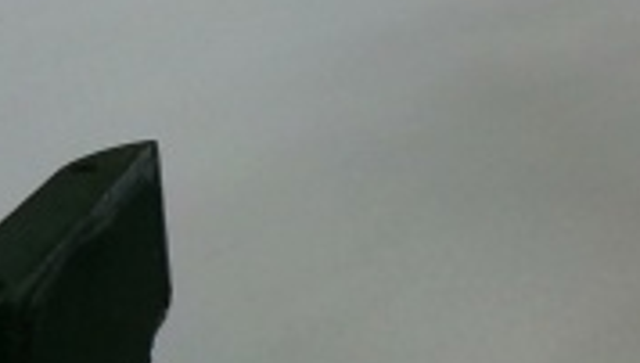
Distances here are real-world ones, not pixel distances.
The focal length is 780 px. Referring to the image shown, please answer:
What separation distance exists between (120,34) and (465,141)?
0.561ft

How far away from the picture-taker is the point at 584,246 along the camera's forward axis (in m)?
0.329

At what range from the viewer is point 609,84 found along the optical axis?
1.354 feet

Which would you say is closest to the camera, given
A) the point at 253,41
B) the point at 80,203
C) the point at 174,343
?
the point at 80,203

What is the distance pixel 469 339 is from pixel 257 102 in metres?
0.144

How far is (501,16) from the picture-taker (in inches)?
17.36

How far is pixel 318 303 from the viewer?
29.0 centimetres

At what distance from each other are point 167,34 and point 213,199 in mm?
107

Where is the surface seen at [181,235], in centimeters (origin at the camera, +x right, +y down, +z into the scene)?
(-5.1, 2.0, 30.2)

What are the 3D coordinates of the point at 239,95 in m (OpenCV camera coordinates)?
(-0.036, -0.040, 0.360)

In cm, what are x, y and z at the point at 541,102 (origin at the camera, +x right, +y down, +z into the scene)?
(11.4, -4.1, 39.3)

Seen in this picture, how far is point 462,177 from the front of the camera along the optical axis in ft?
1.135

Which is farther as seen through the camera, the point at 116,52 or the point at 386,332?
the point at 116,52

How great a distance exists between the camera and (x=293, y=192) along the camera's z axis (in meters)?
0.325

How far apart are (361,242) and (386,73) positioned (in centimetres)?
11.0

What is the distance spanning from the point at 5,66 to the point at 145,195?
29.7cm

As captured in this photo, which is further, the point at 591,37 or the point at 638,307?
the point at 591,37

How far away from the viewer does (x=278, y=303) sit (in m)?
0.288

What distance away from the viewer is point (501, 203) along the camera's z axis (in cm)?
33.9

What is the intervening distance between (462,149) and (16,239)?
306mm

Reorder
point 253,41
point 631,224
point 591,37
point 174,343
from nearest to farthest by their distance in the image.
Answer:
point 174,343 < point 631,224 < point 253,41 < point 591,37

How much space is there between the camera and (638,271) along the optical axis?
324mm
